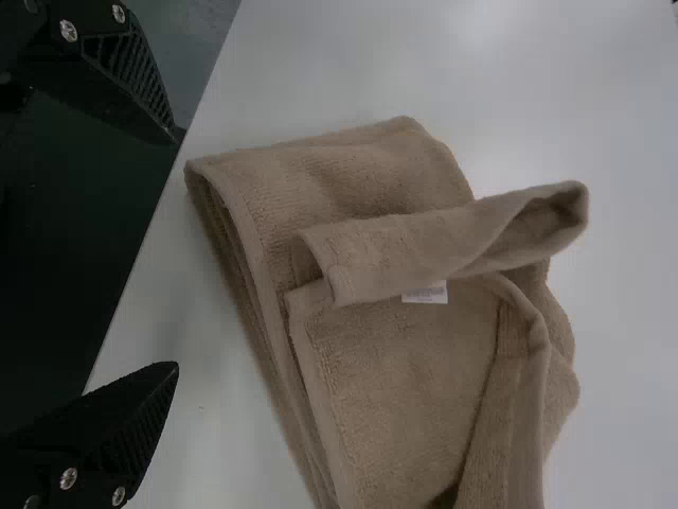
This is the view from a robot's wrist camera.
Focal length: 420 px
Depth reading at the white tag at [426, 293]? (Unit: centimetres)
24 cm
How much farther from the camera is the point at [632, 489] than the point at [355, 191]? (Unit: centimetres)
6 cm
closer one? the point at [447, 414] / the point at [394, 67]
the point at [447, 414]
